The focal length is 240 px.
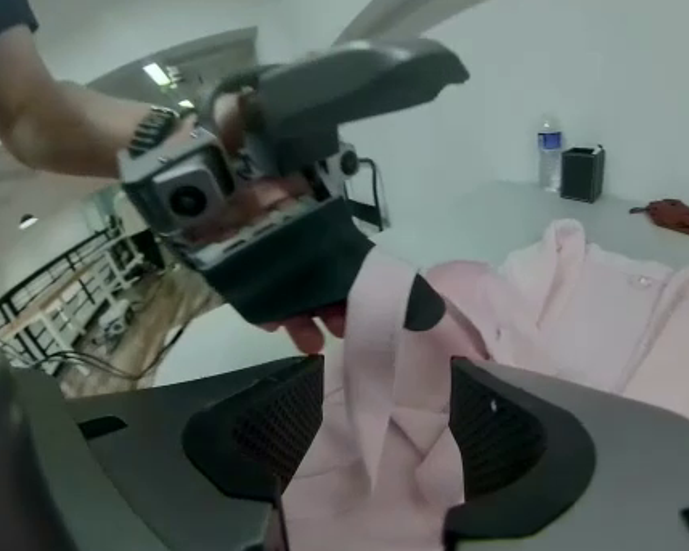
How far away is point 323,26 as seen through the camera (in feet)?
2.89

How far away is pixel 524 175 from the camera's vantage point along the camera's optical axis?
0.58 m

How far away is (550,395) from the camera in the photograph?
4.0cm

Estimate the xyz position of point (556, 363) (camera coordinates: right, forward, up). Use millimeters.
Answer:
(204, 184, -95)

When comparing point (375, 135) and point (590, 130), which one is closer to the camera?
point (590, 130)

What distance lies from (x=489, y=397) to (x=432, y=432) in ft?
0.57

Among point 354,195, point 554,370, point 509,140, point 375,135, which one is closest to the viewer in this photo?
point 554,370

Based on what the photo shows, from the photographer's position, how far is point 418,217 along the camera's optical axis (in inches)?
22.90

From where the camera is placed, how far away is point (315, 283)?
12.3 centimetres

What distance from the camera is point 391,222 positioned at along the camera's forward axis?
151.1cm

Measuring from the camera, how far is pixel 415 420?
0.19 meters

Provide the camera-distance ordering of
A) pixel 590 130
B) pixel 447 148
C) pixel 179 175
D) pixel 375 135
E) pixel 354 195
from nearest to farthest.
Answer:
1. pixel 179 175
2. pixel 590 130
3. pixel 447 148
4. pixel 375 135
5. pixel 354 195

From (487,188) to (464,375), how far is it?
744mm

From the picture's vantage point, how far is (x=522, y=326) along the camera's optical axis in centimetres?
20.6

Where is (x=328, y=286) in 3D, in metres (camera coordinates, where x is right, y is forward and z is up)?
(-0.008, 0.122, -0.006)

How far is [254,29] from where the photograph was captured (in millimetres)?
1374

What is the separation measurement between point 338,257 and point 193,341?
415 mm

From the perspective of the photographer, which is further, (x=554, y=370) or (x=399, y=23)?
(x=399, y=23)

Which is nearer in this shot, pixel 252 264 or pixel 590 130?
pixel 252 264

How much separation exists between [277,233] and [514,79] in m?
0.79

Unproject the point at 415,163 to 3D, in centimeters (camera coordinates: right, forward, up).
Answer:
(32.7, 102.8, 52.8)

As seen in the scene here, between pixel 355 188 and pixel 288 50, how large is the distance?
1267 millimetres

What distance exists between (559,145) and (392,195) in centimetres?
97.7
